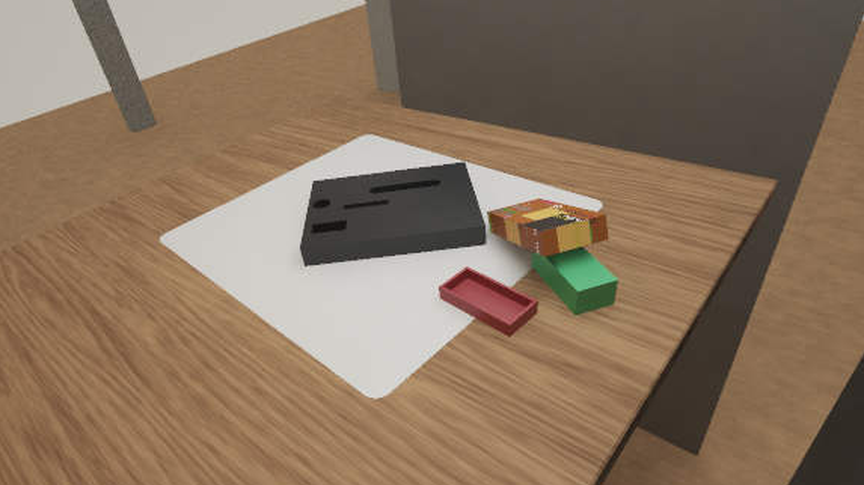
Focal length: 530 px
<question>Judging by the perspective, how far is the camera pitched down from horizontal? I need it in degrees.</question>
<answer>34°.</answer>
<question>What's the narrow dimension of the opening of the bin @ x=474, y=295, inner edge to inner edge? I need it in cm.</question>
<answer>3.7 centimeters.</answer>
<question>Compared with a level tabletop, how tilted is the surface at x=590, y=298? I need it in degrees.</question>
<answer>90°.</answer>
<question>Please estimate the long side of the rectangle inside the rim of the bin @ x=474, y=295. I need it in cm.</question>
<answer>8.2 centimeters.</answer>
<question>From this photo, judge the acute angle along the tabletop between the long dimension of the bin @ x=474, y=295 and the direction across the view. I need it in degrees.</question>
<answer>44°.</answer>
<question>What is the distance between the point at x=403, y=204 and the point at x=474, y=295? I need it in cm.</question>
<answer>17.5 centimeters.</answer>
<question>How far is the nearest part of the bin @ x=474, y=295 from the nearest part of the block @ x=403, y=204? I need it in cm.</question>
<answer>5.7 centimeters.</answer>
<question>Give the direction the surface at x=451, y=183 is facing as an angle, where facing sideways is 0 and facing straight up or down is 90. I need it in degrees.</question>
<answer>90°.</answer>
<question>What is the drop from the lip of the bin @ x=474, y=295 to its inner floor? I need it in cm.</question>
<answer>1.2 centimeters.</answer>
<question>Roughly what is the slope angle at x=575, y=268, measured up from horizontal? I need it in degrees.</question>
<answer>0°.</answer>
